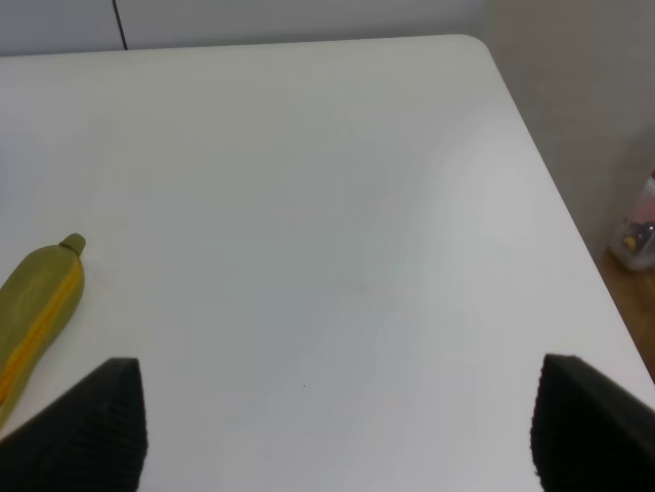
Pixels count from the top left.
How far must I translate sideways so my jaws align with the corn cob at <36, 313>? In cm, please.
19.1 to the left
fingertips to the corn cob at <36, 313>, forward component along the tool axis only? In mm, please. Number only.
280
